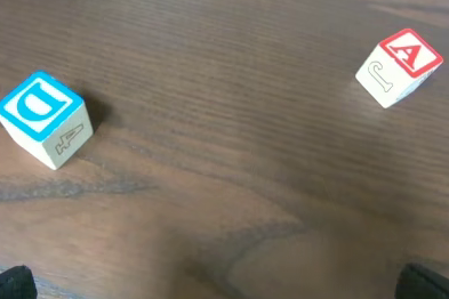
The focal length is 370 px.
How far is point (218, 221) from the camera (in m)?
0.185
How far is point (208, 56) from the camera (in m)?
0.230
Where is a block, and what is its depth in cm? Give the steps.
Position in the image: (42, 114)
Edge pixels: (16, 88), (78, 149)
Apparent span = √((78 − 16)² + (149 − 88)²) = 87 px
Physical span ≈ 4.0 cm
Distance from the camera = focal length × physical span / apparent span = 370 × 4.0 / 87 = 17.0 cm
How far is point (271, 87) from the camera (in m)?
0.226
